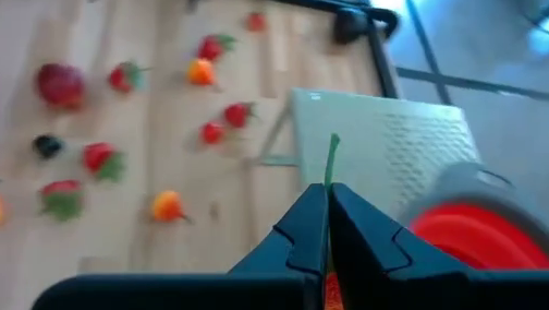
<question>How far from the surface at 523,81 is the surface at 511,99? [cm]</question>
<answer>26.7 cm</answer>
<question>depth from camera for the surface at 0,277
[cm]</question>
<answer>33.3 cm</answer>
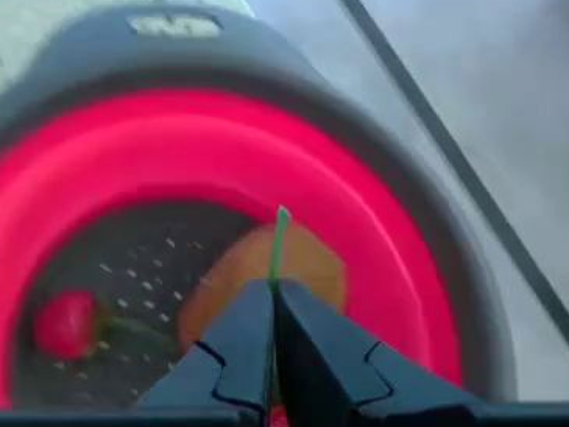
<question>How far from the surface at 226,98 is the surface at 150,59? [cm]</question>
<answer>3.4 cm</answer>
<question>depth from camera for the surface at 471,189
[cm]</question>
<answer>166.0 cm</answer>
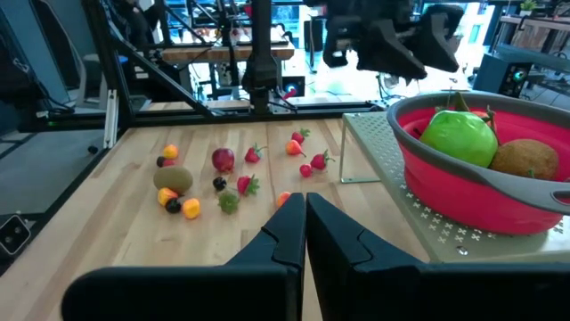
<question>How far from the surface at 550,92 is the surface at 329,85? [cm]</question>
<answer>226.6 cm</answer>
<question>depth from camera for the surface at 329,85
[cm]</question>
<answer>350.3 cm</answer>
